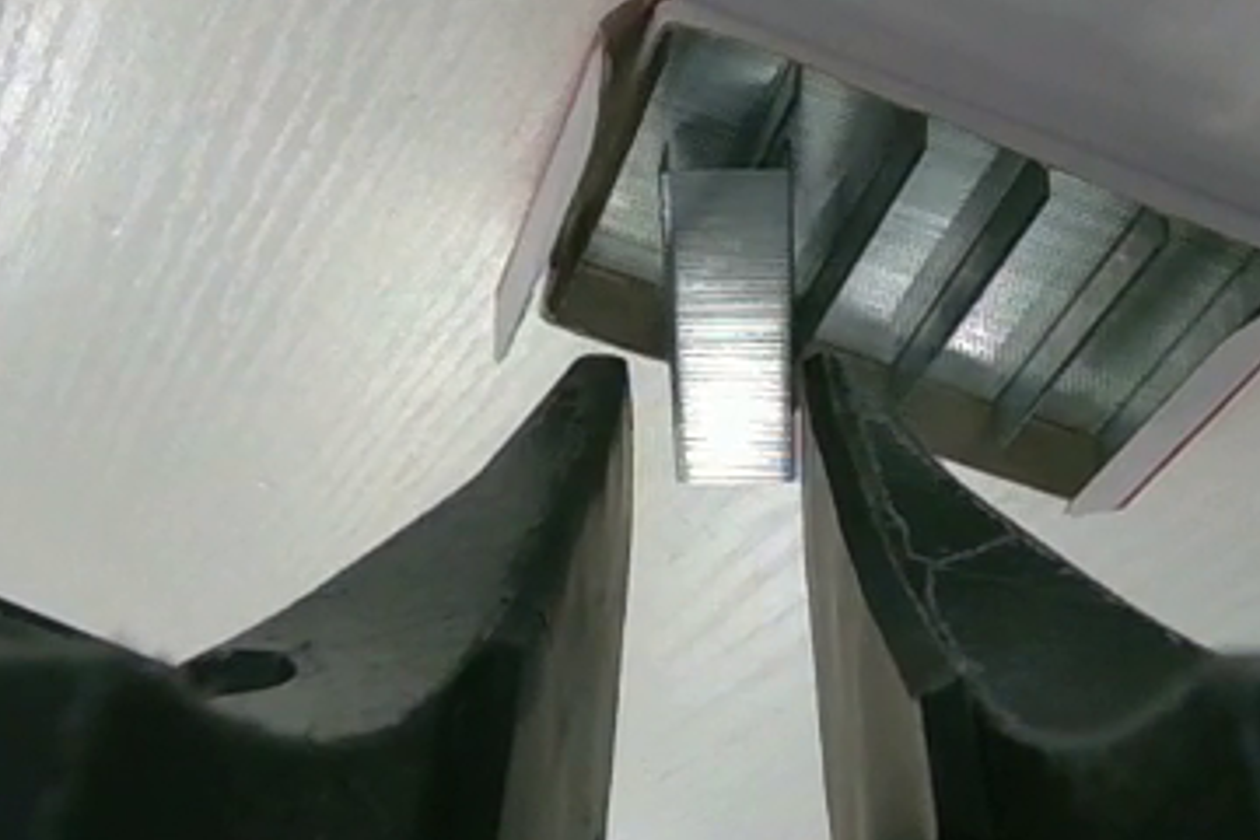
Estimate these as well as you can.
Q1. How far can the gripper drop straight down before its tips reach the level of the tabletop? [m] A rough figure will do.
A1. 0.02 m.

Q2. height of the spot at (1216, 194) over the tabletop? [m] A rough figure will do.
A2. 0.00 m.

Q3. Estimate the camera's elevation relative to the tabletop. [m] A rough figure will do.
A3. 0.12 m.

